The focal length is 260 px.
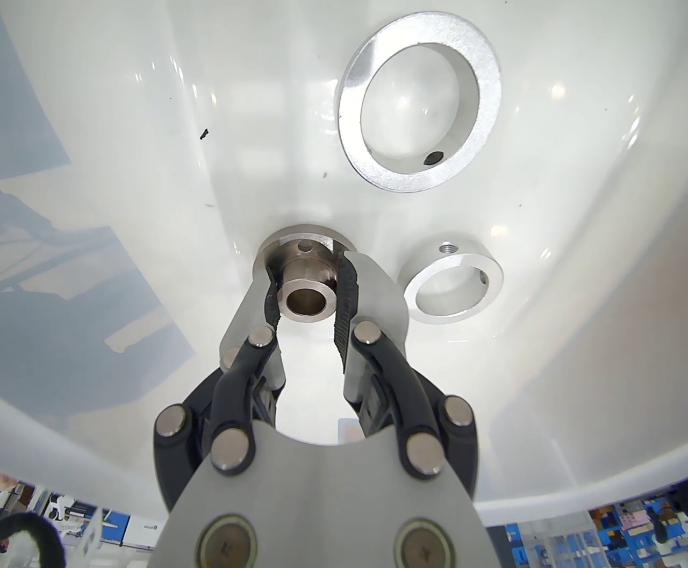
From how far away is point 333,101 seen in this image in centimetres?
8.7

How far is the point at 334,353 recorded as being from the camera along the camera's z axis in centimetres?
19.4

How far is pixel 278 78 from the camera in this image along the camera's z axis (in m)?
0.083

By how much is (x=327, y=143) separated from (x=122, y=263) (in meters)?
0.124

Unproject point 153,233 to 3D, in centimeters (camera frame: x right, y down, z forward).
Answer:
(-8.7, -2.2, 12.3)

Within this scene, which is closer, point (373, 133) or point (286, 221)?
point (373, 133)

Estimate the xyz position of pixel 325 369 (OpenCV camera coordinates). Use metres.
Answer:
(-0.007, 0.074, 0.210)

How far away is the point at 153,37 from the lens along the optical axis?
7.5 cm

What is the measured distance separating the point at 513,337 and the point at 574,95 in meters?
0.152

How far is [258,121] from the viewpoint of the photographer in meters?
0.092

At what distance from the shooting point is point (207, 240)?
0.126 m

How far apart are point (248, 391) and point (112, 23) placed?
0.393 feet

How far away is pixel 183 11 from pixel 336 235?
0.091 metres

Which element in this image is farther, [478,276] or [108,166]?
[478,276]

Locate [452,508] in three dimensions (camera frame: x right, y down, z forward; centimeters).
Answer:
(2.4, 4.6, 4.9)

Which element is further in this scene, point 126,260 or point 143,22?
point 126,260

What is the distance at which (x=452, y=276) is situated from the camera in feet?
0.466

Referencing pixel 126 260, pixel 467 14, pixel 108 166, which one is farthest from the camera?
pixel 126 260

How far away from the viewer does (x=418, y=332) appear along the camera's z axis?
0.176 meters

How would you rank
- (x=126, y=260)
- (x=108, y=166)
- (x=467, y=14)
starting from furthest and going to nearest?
(x=126, y=260) > (x=108, y=166) > (x=467, y=14)

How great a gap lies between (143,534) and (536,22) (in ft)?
14.218

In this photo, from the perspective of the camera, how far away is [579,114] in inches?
3.43
